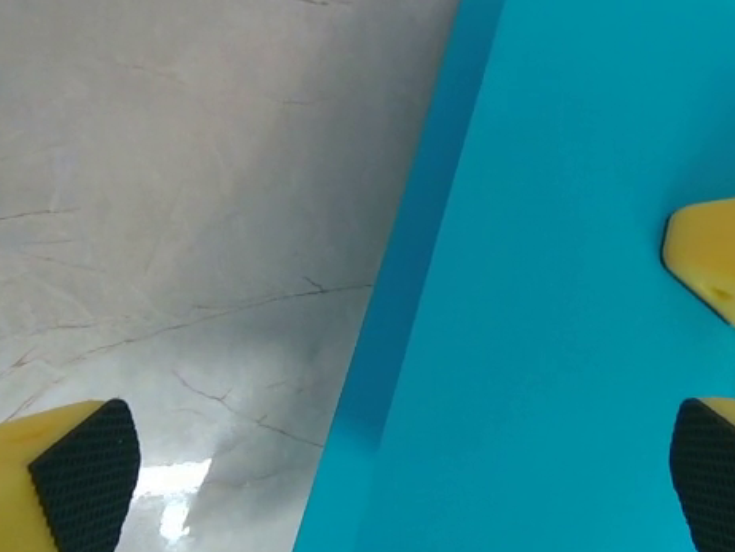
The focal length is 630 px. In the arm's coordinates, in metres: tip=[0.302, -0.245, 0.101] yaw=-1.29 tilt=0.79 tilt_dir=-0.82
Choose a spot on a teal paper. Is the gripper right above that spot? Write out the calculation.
Teal paper: pixel (559, 349)
Spot straight below the gripper: (177, 311)
Offset right in the picture ≈ 0.055 m
Offset up in the picture ≈ -0.004 m
Picture right, in the arm's axes = (cos(yaw), sin(yaw)) = (cos(-1.29), sin(-1.29)) = (0.277, -0.961)
Picture up, in the arm's axes = (-sin(yaw), cos(yaw)) = (0.961, 0.277)
Move = offset right * picture right + offset up * picture up = 0.055 * (0.277, -0.961) + (-0.004) * (0.961, 0.277) = (0.011, -0.054) m
Target = tip + move = (0.302, -0.245) + (0.011, -0.054) = (0.313, -0.299) m
Distance to move = sqrt(0.011^2 + (-0.054)^2) = 0.055 m
Lined up (within 0.02 m)? 0.055 >= 0.02, so no
